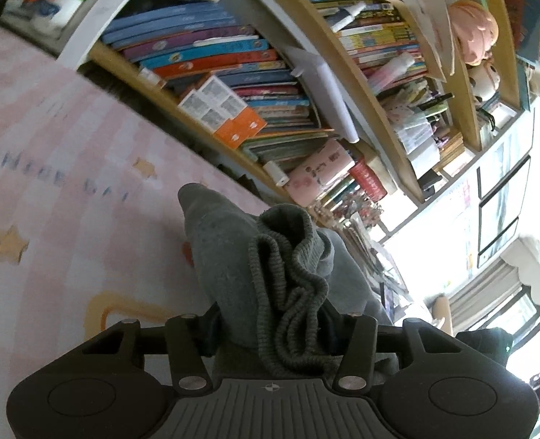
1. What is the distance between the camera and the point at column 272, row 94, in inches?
19.7
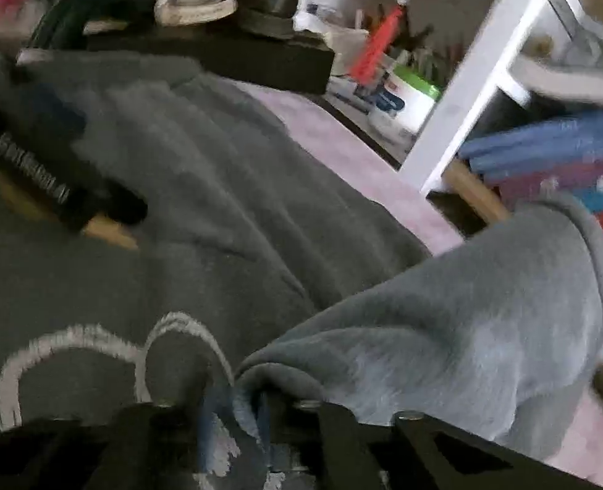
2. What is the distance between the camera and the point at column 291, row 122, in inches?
18.9
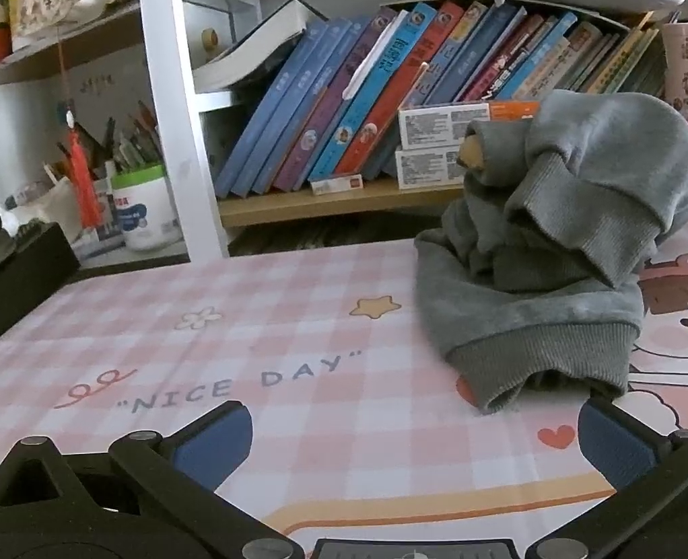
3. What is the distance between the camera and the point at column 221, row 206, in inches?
21.9
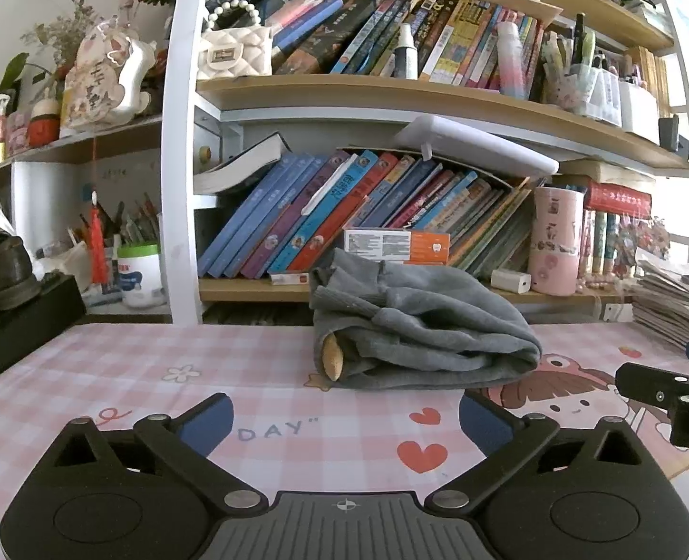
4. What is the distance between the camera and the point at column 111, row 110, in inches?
14.3
